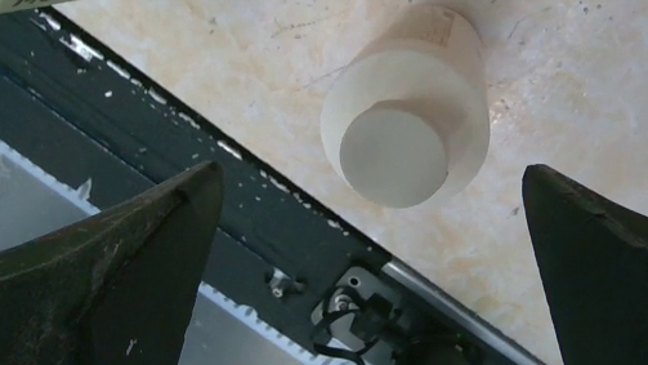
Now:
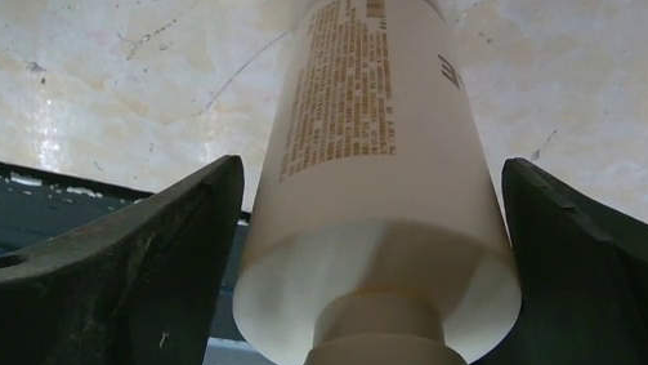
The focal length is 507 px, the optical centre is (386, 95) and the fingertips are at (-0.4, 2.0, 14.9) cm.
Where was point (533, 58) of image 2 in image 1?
[533, 132]
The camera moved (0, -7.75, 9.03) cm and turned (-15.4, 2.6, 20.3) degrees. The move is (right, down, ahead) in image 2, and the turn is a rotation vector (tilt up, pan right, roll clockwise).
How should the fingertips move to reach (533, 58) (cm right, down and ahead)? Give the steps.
In image 1: (533, 132)
Lens distortion: small
Without the rotation = (533, 132) rotated by (15.4, -2.6, -20.3) degrees = (492, -53)
Disparity in y = -53 - 58 = -111 px
Pixels from centre = -53 - 95 = -148 px
Depth = (focal length * move down - pixels from centre * move ahead) / disparity = (507 * (-7.75) - (-148) * 9.03) / (-111) = (-3929.25 - (-1336.44)) / (-111) = -2592.81 / (-111) = 23.4 cm
Right of the camera = (x - centre x) * depth / focal length = (533 - 386) * 23.4 / 507 = 6.8 cm
Down from the camera = (y - centre y) * depth / focal length = (58 - 95) * 23.4 / 507 = -1.7 cm
Offset = (right, down, depth) - fingertips = (6.8, -1.7, 23.4) - (-0.4, 2.0, 14.9) = (7.2, -3.7, 8.5) cm
Between the fingers? no
